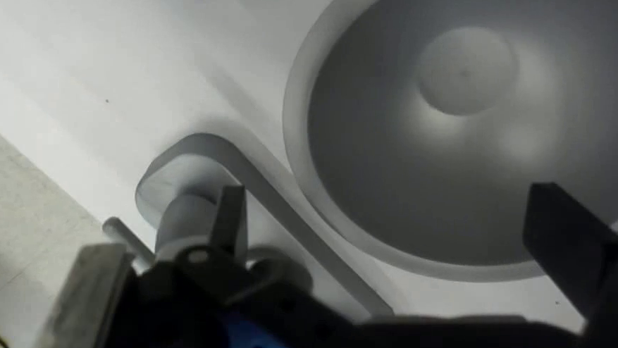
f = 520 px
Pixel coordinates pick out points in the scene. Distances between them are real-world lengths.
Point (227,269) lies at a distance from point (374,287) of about 7.4 inches.
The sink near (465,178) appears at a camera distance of 9.5 inches.
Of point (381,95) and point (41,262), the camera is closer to point (381,95).
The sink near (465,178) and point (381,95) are 2.2 inches apart.
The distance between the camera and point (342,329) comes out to 3.4 inches.
